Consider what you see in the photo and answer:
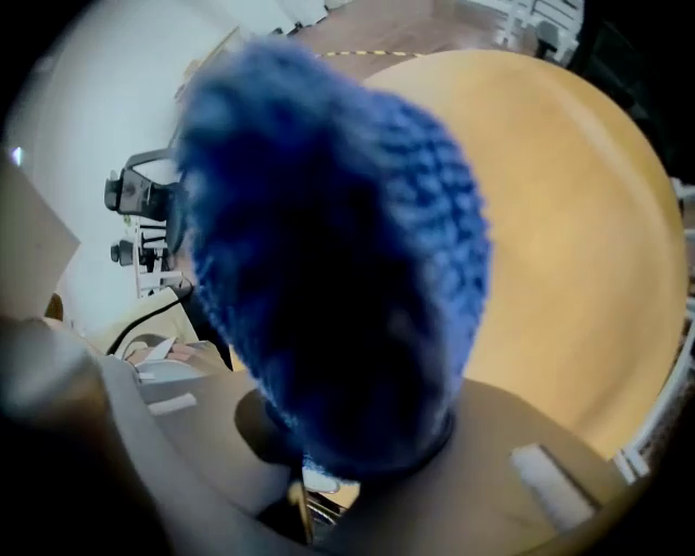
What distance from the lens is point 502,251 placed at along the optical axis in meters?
0.100

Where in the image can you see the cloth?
(338,251)

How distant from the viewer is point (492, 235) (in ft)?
0.334
